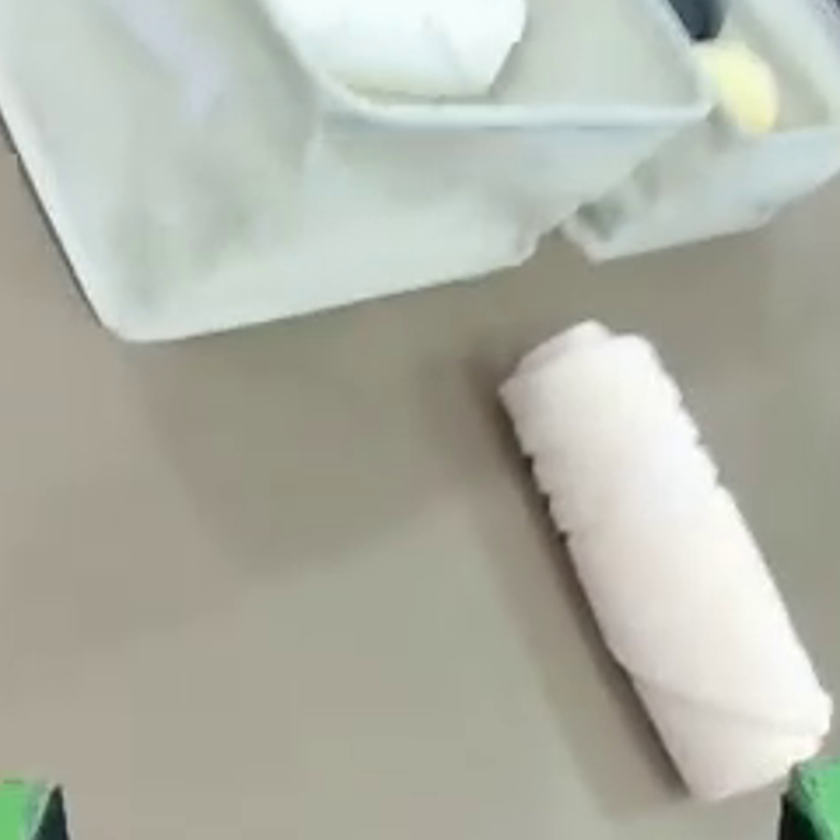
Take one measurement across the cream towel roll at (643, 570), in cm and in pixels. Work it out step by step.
True size ≈ 7.3 cm
Endpoints: (591, 597), (741, 522)
Apparent size = sqrt((741 - 591)^2 + (597 - 522)^2) = 168 px
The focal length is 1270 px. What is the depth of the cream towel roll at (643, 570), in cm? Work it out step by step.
Distance = focal length * true size / apparent size = 1270 * 7.3 / 168 = 55.2 cm
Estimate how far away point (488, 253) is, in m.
0.596
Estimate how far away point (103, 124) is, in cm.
42.9
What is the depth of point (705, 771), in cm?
52.4
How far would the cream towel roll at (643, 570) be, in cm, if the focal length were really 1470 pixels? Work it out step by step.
Distance = focal length * true size / apparent size = 1470 * 7.3 / 168 = 63.9 cm
